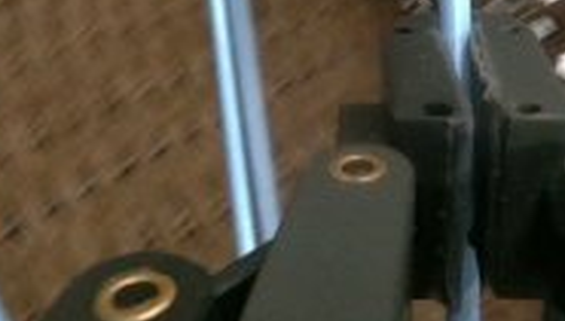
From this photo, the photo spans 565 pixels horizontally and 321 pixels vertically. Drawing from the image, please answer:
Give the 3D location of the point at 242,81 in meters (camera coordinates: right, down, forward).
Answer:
(-0.013, -0.028, 0.239)

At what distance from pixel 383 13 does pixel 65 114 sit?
124mm

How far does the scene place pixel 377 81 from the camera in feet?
0.82

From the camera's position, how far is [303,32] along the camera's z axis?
0.25 meters

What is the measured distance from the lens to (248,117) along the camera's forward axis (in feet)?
0.77

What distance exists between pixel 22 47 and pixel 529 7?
0.17 m

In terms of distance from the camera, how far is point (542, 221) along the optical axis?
0.271 feet

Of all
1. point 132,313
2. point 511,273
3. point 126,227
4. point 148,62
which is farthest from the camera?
point 148,62

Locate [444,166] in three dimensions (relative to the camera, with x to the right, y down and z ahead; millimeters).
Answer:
(21, 1, 85)

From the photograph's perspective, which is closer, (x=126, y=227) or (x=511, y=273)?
(x=511, y=273)

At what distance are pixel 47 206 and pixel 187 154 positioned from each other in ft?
0.14

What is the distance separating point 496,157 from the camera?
0.08m

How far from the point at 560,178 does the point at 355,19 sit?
0.19 m

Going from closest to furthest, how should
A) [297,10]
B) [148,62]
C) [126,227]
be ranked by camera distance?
[126,227], [148,62], [297,10]

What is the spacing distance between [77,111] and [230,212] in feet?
0.19

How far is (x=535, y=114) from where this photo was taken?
0.267 ft

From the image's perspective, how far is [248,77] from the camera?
24.0cm

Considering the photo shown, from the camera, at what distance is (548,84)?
0.287ft

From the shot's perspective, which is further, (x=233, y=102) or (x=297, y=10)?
(x=297, y=10)

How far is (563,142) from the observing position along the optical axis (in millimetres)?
80

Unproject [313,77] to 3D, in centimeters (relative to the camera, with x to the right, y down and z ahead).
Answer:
(1.2, -3.0, 24.6)

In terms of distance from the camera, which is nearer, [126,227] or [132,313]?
[132,313]

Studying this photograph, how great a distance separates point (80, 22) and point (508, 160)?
18.8cm
